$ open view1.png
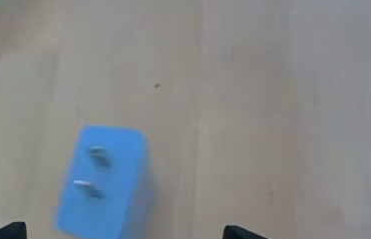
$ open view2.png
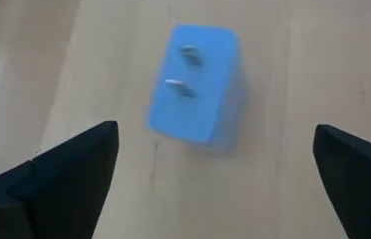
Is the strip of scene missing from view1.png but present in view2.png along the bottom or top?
bottom

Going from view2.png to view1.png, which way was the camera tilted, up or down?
up

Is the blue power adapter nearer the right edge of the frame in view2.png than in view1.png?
yes

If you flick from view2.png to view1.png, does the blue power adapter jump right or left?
left

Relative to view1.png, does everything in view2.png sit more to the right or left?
right

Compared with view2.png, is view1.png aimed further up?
yes

